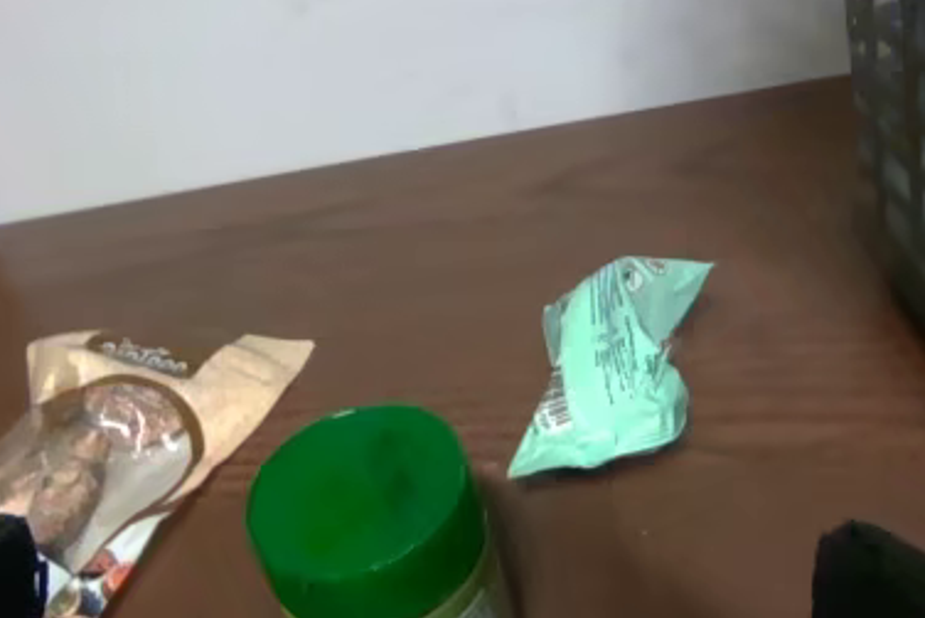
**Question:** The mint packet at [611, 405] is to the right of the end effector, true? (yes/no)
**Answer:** Yes.

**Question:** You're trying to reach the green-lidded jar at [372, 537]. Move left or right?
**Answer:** Left!

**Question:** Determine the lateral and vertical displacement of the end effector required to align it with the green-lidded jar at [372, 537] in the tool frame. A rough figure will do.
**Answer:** Go 1 inch to the left and 3 inches down.

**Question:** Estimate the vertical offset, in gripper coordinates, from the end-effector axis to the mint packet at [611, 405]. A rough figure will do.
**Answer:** In the gripper frame, the vertical correction needed to align with the mint packet at [611, 405] is 4 inches down.

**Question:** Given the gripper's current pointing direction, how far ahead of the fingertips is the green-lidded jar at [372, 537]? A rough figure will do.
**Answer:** Something like 4 inches.

